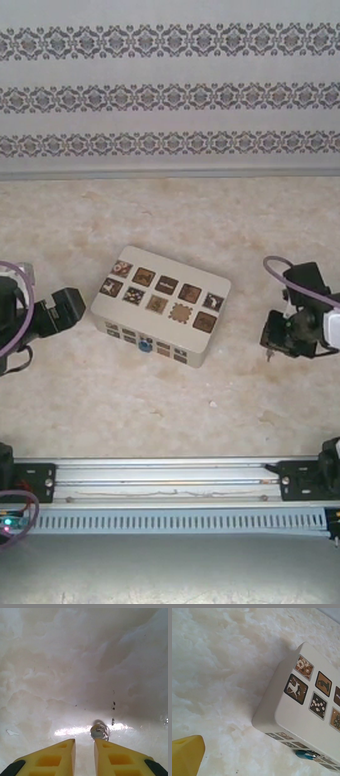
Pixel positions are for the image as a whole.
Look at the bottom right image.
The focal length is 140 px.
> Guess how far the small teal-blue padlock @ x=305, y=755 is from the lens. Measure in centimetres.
25.3 centimeters
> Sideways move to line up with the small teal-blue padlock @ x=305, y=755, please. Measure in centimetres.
right: 6.0 centimeters
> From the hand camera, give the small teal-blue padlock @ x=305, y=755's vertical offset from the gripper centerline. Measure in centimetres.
down: 14.2 centimeters
